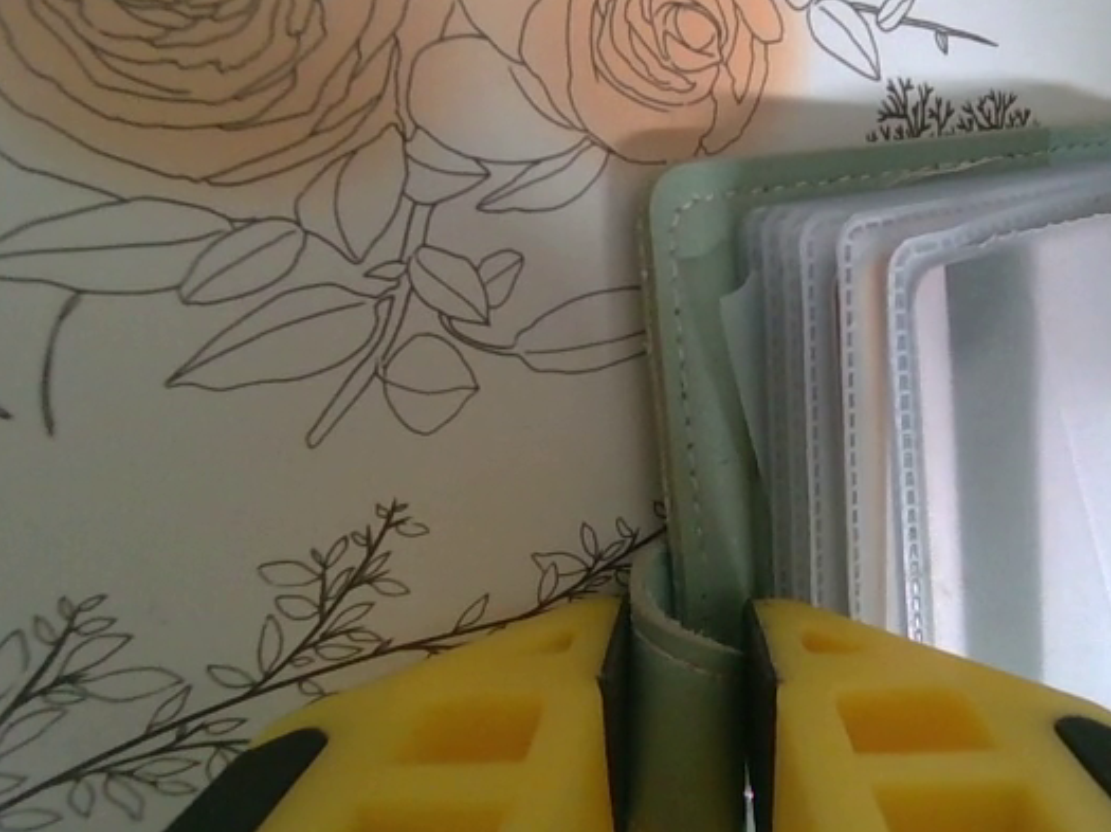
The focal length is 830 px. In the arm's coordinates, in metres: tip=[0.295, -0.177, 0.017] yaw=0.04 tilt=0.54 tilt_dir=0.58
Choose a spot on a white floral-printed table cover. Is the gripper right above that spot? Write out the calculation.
White floral-printed table cover: at (343, 89)
Where the gripper would land: (689, 635)
Offset right in the picture ~ -0.032 m
Offset up in the picture ~ 0.059 m
Picture right, in the arm's axes = (cos(yaw), sin(yaw)) = (cos(0.04), sin(0.04)) = (0.999, 0.040)
Picture up, in the arm's axes = (-sin(yaw), cos(yaw)) = (-0.040, 0.999)
Move = offset right * picture right + offset up * picture up = -0.032 * (0.999, 0.040) + 0.059 * (-0.040, 0.999) = (-0.034, 0.058) m
New position = tip + move = (0.295, -0.177) + (-0.034, 0.058) = (0.261, -0.119) m
Distance to move = sqrt((-0.034)**2 + 0.058**2) = 0.067 m
Lined up (within 0.02 m)? 0.067 >= 0.02, so no
